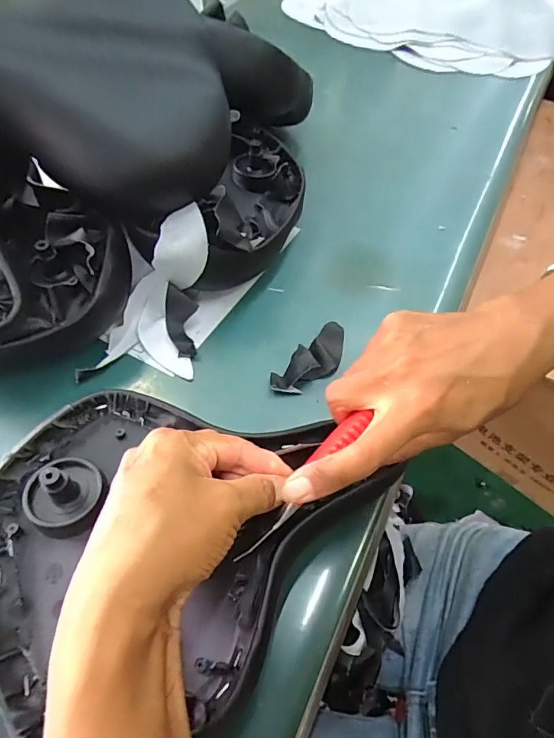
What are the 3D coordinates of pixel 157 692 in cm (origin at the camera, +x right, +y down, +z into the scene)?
(-4.1, 11.3, 15.4)

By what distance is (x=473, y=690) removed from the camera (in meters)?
0.30

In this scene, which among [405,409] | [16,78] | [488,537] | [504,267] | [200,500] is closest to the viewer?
[200,500]

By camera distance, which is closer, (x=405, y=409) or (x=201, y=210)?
(x=405, y=409)

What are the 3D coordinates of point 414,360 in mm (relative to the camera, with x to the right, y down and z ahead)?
(70, -3, 226)

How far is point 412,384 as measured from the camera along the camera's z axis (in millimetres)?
222

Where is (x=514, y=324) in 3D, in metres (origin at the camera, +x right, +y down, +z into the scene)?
(0.129, -0.023, 0.241)

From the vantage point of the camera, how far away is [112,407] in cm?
27.7

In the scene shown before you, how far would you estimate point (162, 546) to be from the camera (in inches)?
6.71

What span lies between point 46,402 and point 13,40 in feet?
0.77

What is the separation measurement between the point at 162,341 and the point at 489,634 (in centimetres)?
33.5

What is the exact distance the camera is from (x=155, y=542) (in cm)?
17.0

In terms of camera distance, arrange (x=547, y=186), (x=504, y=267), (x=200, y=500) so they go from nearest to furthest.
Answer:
1. (x=200, y=500)
2. (x=504, y=267)
3. (x=547, y=186)

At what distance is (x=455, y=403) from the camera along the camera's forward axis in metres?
0.22

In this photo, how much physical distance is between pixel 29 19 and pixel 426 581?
0.52 meters

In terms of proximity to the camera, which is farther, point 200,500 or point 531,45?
point 531,45

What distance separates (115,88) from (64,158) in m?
0.06

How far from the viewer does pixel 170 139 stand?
13.74 inches

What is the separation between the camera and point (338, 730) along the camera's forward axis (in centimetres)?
37.4

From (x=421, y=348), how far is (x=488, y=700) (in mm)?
264

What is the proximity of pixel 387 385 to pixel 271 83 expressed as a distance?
358 mm

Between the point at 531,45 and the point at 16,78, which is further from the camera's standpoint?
the point at 531,45

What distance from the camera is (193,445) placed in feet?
0.72
